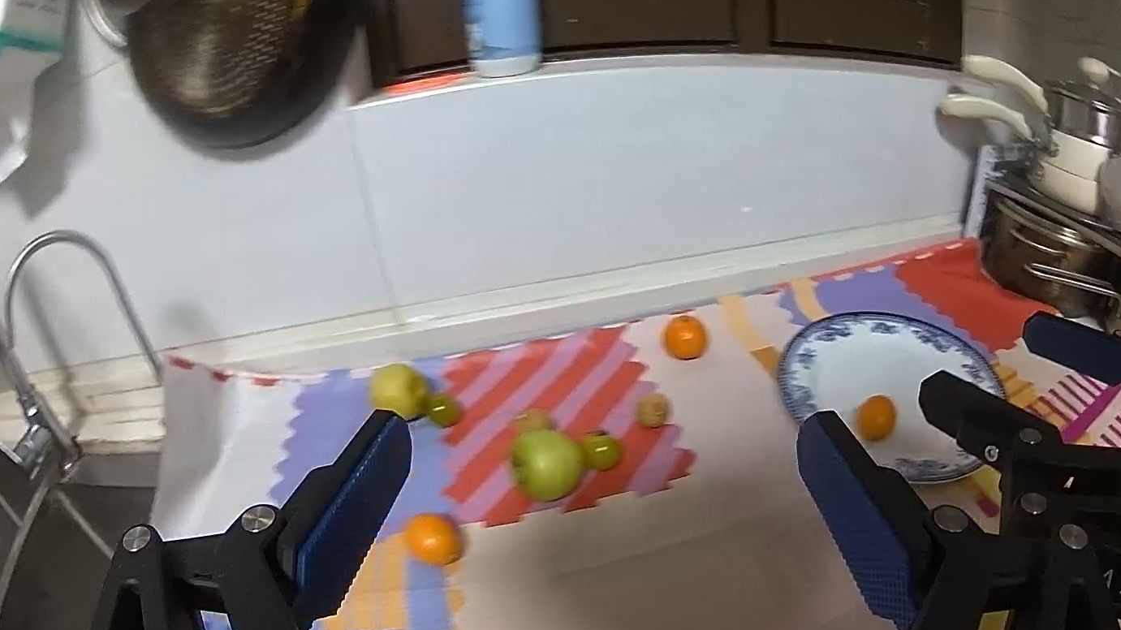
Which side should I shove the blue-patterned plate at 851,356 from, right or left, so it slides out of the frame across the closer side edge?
Left.
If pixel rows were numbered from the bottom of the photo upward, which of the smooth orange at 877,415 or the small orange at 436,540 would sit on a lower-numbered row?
The small orange.
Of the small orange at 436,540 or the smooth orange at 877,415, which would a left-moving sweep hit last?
The small orange.
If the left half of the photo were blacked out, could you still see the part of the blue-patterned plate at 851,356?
Yes.
